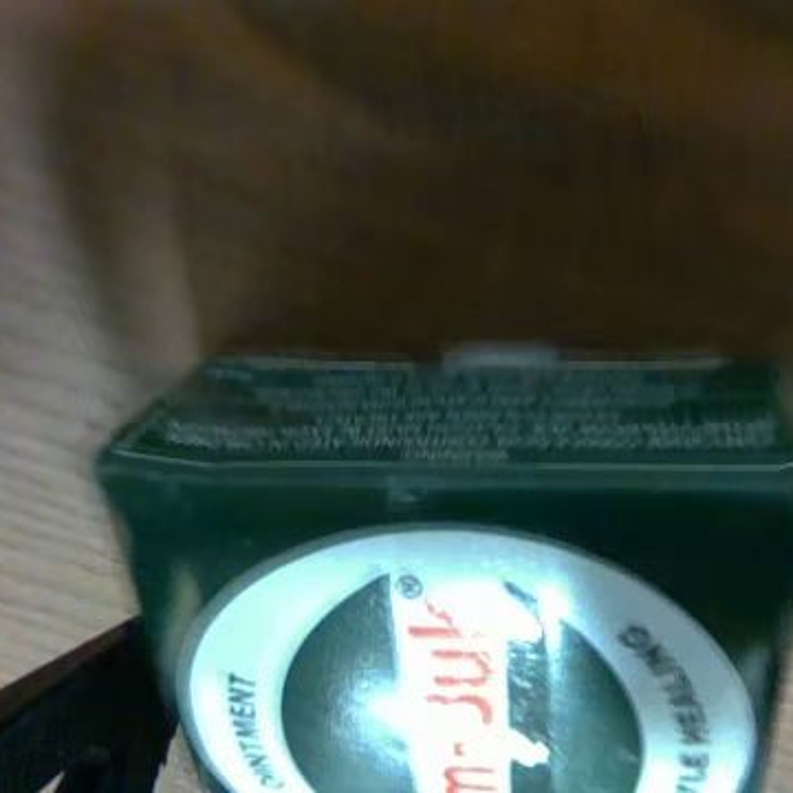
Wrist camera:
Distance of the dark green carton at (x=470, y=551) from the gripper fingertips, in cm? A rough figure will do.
4 cm
